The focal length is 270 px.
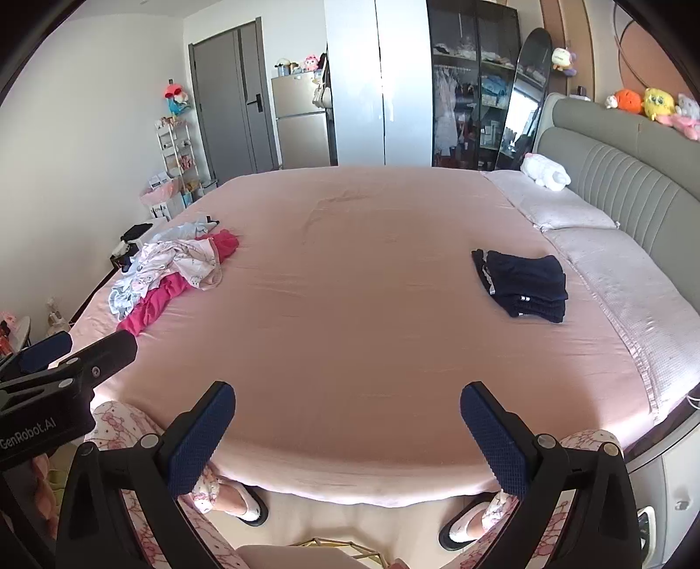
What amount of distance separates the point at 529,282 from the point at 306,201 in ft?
2.602

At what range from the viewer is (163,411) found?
34.9cm

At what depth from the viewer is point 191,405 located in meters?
0.363

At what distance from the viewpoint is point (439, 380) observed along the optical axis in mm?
381

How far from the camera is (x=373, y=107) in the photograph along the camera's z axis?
1677 mm

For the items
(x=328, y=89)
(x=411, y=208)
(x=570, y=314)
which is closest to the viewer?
(x=570, y=314)

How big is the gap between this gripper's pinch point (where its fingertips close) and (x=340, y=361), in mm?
301

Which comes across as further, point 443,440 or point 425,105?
point 425,105

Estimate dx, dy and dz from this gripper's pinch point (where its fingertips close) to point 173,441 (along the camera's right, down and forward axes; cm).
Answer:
(-5.8, 0.8, -6.4)

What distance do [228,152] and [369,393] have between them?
3050mm

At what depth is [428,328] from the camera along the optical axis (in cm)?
46.2

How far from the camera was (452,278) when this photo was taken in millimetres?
565

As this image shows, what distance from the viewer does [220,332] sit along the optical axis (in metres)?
0.483

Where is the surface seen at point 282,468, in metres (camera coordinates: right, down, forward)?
(-0.090, 0.219, 0.304)

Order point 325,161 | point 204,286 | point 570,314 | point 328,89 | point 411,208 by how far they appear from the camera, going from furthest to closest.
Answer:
point 325,161
point 328,89
point 411,208
point 204,286
point 570,314

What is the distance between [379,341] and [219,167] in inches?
120.60

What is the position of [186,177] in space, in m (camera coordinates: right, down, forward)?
(-1.614, -1.230, 2.107)

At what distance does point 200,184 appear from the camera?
235.6cm

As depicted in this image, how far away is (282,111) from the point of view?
178.8cm

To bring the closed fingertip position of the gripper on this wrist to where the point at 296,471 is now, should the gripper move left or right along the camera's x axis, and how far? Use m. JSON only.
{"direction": "left", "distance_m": 0.071}

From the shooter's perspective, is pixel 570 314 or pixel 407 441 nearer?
pixel 407 441

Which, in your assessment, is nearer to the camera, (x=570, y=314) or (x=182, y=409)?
(x=182, y=409)

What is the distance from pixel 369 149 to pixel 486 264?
69.77 inches

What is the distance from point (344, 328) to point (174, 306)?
1.361ft

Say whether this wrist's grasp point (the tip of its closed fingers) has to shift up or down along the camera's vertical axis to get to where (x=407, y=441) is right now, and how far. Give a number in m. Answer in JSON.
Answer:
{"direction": "down", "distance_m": 0.144}

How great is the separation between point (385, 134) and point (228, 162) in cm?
179.4

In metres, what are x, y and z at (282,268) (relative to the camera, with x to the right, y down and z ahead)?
(-0.161, -0.084, 0.632)
